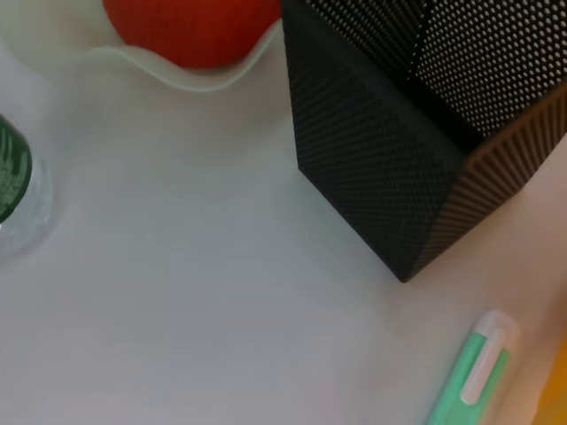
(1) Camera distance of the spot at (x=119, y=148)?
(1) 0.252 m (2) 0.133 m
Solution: 1
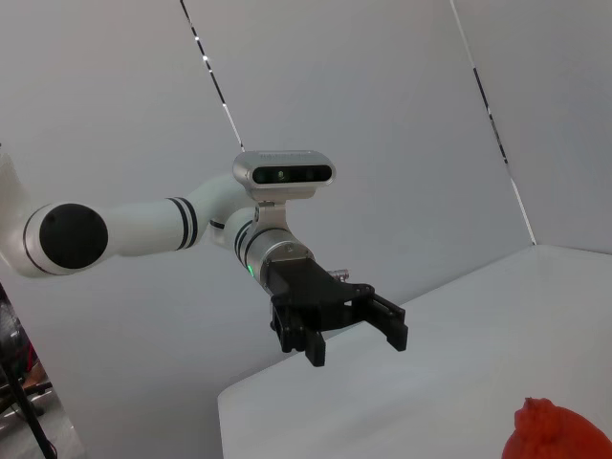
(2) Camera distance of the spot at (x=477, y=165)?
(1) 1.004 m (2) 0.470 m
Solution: 1
